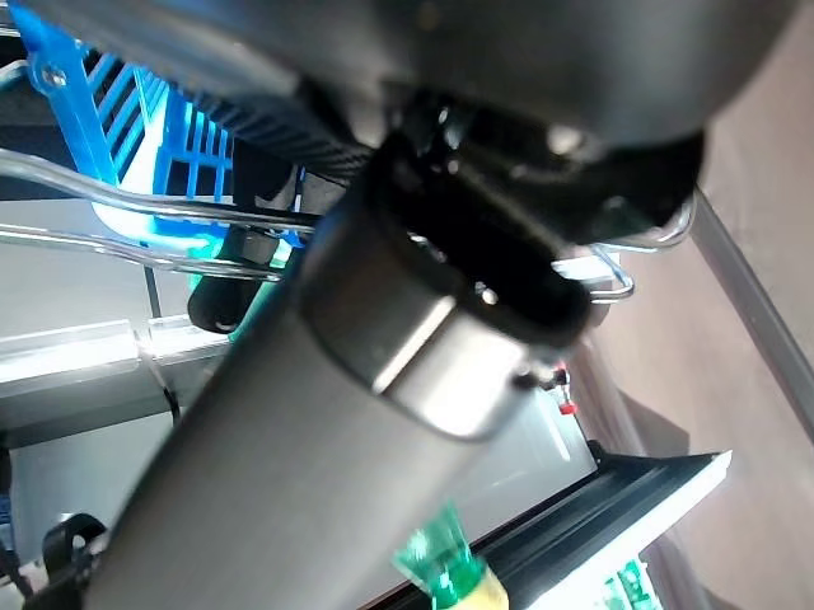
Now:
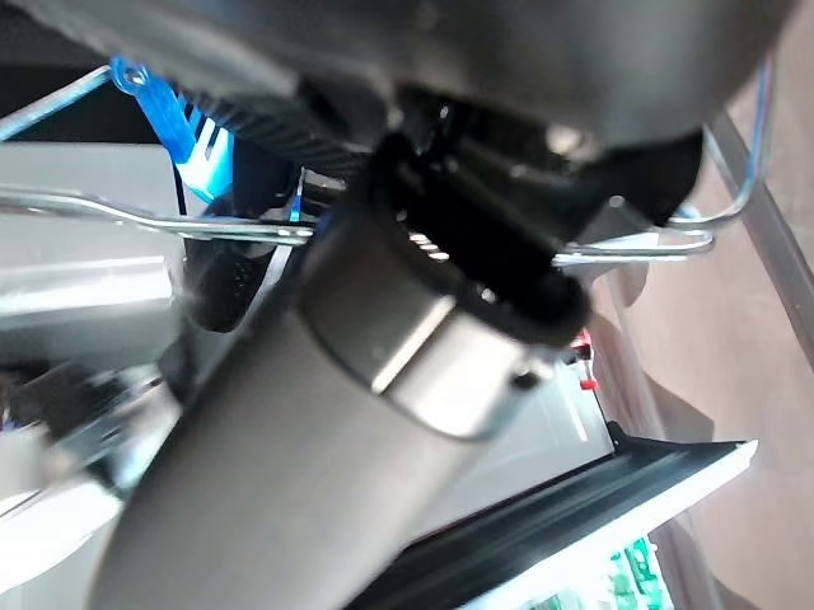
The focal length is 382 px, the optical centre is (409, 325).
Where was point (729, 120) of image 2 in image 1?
hidden
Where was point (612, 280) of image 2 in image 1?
hidden
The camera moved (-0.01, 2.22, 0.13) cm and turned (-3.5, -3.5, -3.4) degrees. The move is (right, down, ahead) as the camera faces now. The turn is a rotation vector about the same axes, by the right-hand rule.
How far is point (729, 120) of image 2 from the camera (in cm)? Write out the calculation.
In image 1: hidden, so can't triangulate
Estimated depth ≈ 74.9 cm
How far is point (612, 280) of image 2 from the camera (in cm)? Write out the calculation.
In image 1: hidden, so can't triangulate
Estimated depth ≈ 104.8 cm
